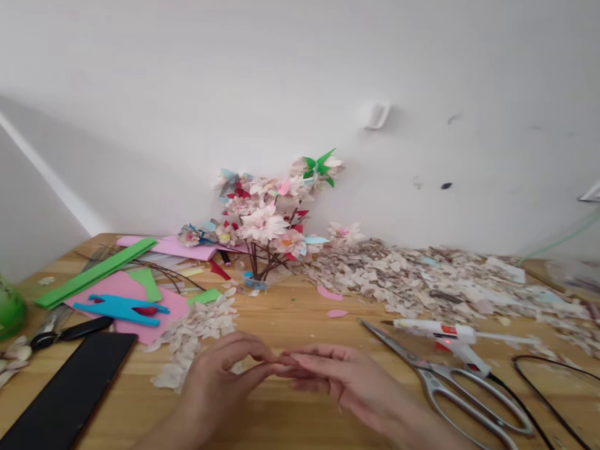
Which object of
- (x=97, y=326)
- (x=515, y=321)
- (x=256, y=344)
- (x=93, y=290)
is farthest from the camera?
(x=515, y=321)

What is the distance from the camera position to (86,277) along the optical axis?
1.280 feet

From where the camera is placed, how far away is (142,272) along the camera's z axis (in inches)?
17.26

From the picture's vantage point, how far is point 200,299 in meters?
0.41

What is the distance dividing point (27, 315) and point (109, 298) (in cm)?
11.9

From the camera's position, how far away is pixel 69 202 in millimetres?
488

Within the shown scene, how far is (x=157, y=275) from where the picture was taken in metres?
0.44

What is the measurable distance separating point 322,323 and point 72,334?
0.40 metres

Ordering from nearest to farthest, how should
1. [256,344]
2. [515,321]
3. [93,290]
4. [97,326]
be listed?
[256,344]
[97,326]
[93,290]
[515,321]

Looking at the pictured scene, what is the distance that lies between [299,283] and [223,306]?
174 mm

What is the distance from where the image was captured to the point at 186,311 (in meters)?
0.38

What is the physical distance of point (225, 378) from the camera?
20.0cm

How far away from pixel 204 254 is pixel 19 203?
1.527 ft

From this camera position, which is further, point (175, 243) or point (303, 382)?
point (175, 243)

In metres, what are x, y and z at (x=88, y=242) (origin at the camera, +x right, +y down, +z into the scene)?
(-0.546, 0.059, 0.516)

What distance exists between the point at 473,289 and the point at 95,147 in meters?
0.98

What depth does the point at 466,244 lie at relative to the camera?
30.90 inches

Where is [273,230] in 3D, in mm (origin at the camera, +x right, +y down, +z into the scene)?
(-48, 13, 400)

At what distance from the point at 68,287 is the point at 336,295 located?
0.52 meters

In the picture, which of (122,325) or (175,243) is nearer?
(122,325)

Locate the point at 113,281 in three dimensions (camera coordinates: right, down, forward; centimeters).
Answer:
(-36.9, 14.9, 40.5)

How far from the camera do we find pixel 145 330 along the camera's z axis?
333 mm

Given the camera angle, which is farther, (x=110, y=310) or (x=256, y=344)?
(x=110, y=310)
